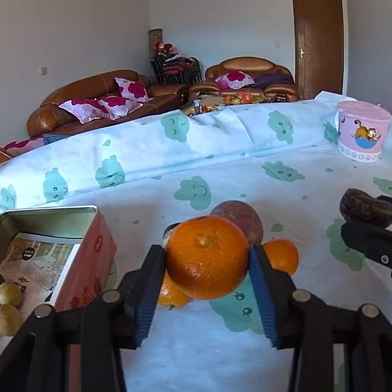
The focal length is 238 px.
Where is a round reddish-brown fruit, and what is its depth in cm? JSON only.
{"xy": [244, 220], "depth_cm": 17.8}
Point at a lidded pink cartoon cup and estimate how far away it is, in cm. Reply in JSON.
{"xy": [362, 134], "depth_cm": 30.8}
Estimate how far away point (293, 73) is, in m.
3.537
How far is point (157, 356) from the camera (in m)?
0.128
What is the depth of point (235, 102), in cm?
181.9
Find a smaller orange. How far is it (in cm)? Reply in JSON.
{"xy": [280, 255], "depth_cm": 16.1}
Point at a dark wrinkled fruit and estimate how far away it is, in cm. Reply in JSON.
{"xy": [364, 208], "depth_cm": 12.0}
